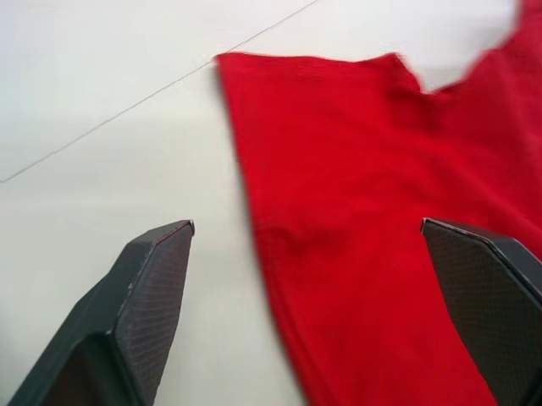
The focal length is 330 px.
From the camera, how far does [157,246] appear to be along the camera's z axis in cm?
7.2

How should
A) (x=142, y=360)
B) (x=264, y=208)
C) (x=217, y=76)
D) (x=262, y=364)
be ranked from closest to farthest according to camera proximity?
(x=142, y=360) < (x=262, y=364) < (x=264, y=208) < (x=217, y=76)

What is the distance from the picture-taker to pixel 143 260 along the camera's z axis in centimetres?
6.7

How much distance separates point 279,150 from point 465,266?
0.12 meters

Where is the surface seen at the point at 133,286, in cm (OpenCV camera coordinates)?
(-2.6, 1.6, 6.2)

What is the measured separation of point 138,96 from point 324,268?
14.3 centimetres

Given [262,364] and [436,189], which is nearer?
[262,364]

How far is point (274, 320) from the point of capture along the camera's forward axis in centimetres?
13.1

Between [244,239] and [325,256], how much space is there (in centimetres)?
3.7

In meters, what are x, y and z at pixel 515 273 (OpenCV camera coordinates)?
(0.047, 0.014, 0.063)

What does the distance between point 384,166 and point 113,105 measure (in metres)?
0.16

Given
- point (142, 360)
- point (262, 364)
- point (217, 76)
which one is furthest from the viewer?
point (217, 76)

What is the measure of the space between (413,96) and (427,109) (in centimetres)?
1.2

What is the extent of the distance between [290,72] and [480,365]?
19.0cm

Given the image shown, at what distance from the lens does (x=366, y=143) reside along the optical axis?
0.632 feet

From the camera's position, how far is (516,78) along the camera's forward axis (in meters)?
0.24

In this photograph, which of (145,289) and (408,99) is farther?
(408,99)

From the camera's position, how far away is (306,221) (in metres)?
0.15

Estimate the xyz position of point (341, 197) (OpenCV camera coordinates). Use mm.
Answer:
(35, -2, 165)

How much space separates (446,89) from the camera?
0.23 metres

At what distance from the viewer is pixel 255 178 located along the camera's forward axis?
169mm

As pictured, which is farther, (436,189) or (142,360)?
(436,189)

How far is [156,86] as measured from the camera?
19.8 cm
